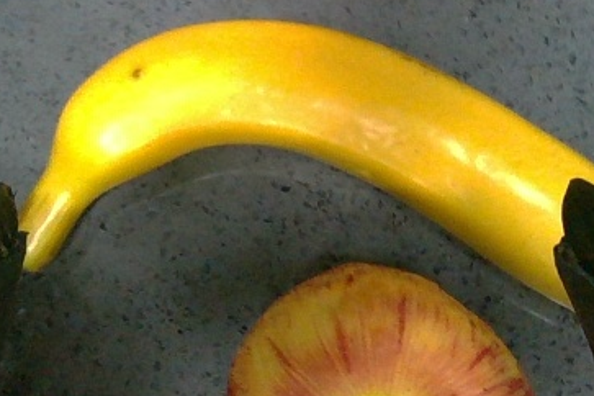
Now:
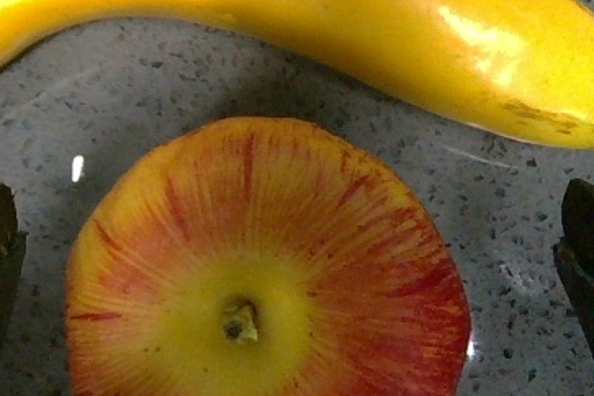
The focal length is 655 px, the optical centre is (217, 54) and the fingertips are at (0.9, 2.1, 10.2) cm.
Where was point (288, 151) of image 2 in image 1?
[432, 316]
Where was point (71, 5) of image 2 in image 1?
[229, 133]
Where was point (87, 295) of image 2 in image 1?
out of view
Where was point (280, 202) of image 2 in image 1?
[424, 357]
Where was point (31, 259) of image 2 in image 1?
[157, 337]
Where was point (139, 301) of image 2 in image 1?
out of view
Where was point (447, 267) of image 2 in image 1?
out of view
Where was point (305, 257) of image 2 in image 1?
out of view
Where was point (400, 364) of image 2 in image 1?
out of view
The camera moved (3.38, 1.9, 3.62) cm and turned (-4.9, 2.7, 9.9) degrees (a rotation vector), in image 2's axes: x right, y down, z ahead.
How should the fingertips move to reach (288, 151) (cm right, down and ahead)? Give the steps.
Same point in image 1: (432, 316)
Lens distortion: small
With the camera's turn undone = (432, 316) rotated by (4.9, -2.7, -9.9) degrees = (428, 214)
Parallax in x = 428 - 288 = 140 px
Pixels from centre = 428 - 217 = 211 px
Depth = (focal length · move right - pixels from centre · move ahead) / parallax = (655 · 3.38 - 211 · 3.62) / 140 = (2213.9 - 763.82) / 140 = 1450.08 / 140 = 10.4 cm
Right of the camera = (x - centre x) · depth / focal length = (288 - 217) · 10.4 / 655 = 1.1 cm
Down from the camera = (y - centre y) · depth / focal length = (151 - 54) · 10.4 / 655 = 1.5 cm
From the fingertips = (right, down, depth) - fingertips = (1.1, 1.5, 10.4) - (0.9, 2.1, 10.2) = (0.2, -0.6, 0.2) cm
Would the fingertips close on that exact spot? yes
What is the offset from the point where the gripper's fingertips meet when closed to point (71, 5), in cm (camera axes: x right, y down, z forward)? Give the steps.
Same point in image 1: (229, 133)
Lens distortion: small
With the camera's turn undone = (229, 133) rotated by (4.9, -2.7, -9.9) degrees = (207, 76)
Parallax in x = 207 - 71 = 136 px
Pixels from centre = 207 - 217 = -10 px
Depth = (focal length · move right - pixels from centre · move ahead) / parallax = (655 · 3.38 - (-10) · 3.62) / 136 = (2213.9 - (-36.2)) / 136 = 2250.1 / 136 = 16.5 cm
Right of the camera = (x - centre x) · depth / focal length = (71 - 217) · 16.5 / 655 = -3.7 cm
Down from the camera = (y - centre y) · depth / focal length = (5 - 54) · 16.5 / 655 = -1.2 cm
From the fingertips = (right, down, depth) - fingertips = (-3.7, -1.2, 16.5) - (0.9, 2.1, 10.2) = (-4.6, -3.3, 6.3) cm
Would the fingertips close on that exact spot? no
